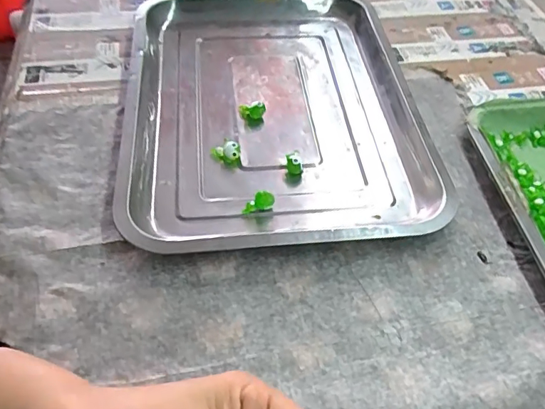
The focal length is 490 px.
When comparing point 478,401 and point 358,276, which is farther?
point 358,276

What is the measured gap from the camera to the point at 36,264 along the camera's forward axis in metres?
0.35

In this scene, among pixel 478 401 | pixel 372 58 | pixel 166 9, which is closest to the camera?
pixel 478 401

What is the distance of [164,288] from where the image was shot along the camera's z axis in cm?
34.6

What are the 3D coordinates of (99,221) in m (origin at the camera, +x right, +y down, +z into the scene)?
(-0.131, 0.013, 0.377)

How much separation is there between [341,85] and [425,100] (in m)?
0.09

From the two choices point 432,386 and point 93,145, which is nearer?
point 432,386

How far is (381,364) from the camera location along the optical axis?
1.038ft

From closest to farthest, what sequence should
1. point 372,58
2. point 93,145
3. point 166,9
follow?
point 93,145 → point 372,58 → point 166,9

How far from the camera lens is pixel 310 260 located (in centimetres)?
36.7

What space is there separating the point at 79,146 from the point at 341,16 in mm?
325

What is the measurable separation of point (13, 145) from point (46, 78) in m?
0.10

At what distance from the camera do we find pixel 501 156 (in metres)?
0.43

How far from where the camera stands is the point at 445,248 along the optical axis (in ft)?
1.24

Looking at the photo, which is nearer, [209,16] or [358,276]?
[358,276]

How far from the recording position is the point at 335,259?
370 millimetres

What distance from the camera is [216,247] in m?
0.35

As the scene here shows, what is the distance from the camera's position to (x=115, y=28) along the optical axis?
0.55 meters

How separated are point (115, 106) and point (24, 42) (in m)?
0.14

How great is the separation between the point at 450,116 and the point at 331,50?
14.7 cm

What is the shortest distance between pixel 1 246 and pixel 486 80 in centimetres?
48.4

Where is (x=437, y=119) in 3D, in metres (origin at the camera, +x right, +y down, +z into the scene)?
(0.162, -0.083, 0.475)

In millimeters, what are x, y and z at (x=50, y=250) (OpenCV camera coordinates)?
(-159, 33, 357)
